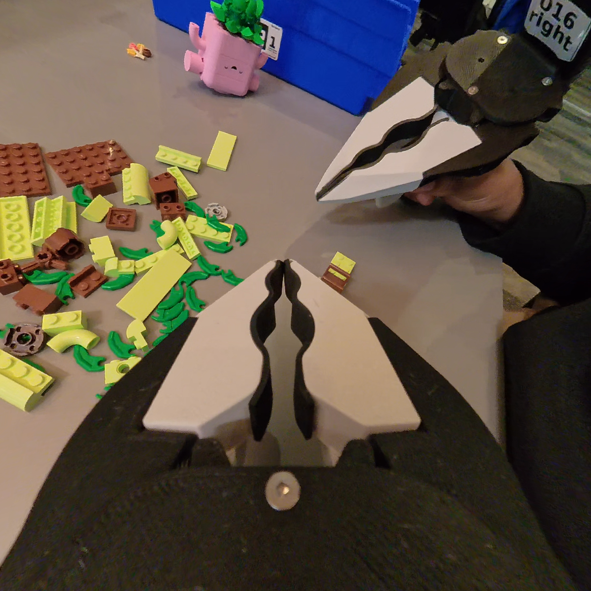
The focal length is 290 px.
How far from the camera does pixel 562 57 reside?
0.173m

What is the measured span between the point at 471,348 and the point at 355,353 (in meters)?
0.182

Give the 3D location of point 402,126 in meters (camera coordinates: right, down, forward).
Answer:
(0.069, -0.110, 0.190)

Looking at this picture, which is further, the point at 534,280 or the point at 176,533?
the point at 534,280

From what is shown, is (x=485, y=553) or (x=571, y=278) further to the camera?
(x=571, y=278)

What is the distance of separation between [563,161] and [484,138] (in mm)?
3013

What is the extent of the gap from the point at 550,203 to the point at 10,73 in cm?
46.6

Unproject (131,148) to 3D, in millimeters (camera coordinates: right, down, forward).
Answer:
(-129, -116, 225)

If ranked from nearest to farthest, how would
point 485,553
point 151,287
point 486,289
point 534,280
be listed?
point 485,553 < point 151,287 < point 486,289 < point 534,280

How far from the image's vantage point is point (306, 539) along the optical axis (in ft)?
0.148

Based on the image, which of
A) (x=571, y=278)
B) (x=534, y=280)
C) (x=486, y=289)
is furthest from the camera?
(x=534, y=280)

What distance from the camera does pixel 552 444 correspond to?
0.578 feet

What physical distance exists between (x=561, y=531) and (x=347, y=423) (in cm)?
17.6

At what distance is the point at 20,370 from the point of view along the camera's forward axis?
0.128m

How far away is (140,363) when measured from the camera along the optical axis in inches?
3.07

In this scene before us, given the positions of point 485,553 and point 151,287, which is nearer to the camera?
point 485,553

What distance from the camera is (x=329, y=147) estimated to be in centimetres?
30.3

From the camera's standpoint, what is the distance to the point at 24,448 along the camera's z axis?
0.123m

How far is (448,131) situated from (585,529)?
0.225 m

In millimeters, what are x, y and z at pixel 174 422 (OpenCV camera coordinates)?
(-27, 28, 65)

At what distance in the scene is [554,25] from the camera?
0.164 m

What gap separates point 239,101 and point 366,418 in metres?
0.334

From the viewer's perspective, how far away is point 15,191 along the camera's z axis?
175mm
